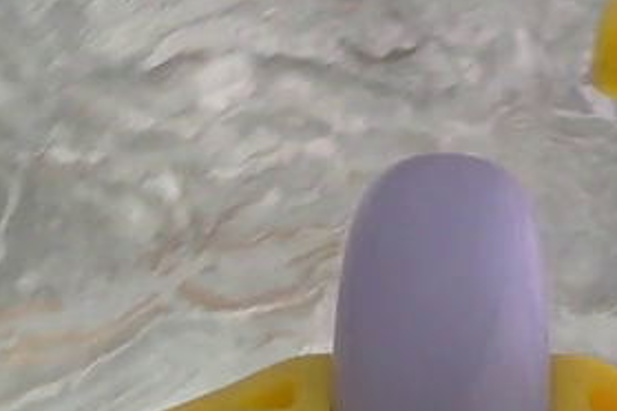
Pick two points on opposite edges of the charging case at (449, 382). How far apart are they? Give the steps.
Physical span ≈ 1.9 cm
Edge pixels: (335, 382), (549, 382)
Apparent span = 549 - 335 = 214 px
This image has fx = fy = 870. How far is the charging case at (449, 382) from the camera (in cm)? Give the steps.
Depth = focal length * physical span / apparent span = 870 * 1.9 / 214 = 7.7 cm
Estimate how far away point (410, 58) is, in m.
0.328
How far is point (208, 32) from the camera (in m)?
0.257
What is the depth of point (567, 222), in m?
0.394
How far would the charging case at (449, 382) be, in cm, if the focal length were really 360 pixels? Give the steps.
Depth = focal length * physical span / apparent span = 360 * 1.9 / 214 = 3.2 cm
